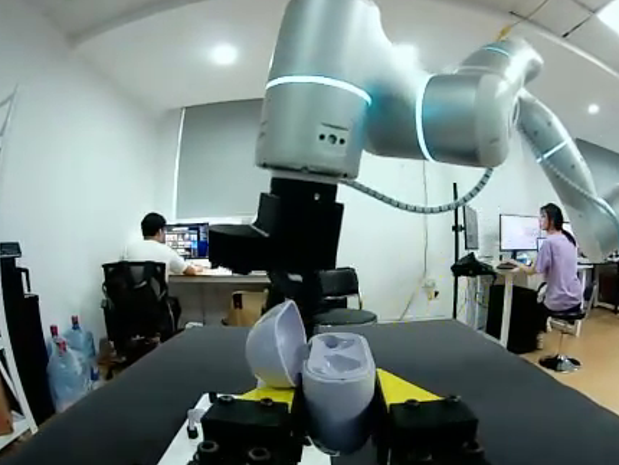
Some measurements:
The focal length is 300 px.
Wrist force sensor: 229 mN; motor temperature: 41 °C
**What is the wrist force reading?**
The wrist force reading is 229 mN.

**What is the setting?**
It is an office or lab with white walls, desks and a dark table in front.

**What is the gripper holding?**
It is holding a small, pale lavender case with its lid open.

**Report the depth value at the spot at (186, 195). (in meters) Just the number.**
3.01

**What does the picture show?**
A wide-angle view of an office shows a small open pale lavender case between gripper jaws, a large silver robot arm overhead, and two people working at computers.

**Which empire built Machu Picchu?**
The Inca Empire built Machu Picchu.

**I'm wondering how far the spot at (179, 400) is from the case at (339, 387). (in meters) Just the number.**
0.35

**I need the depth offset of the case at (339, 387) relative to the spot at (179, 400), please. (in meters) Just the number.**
-0.24

